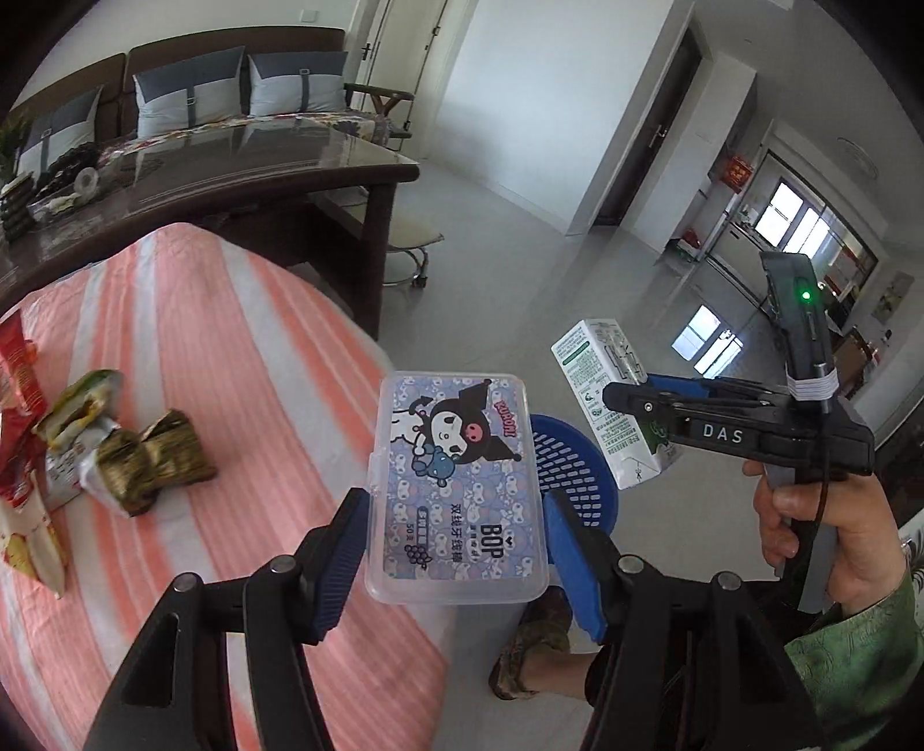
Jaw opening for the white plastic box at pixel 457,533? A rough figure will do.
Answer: 59 mm
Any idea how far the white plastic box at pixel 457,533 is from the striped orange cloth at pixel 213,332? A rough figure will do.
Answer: 258 mm
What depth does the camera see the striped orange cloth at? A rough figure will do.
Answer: 239 mm
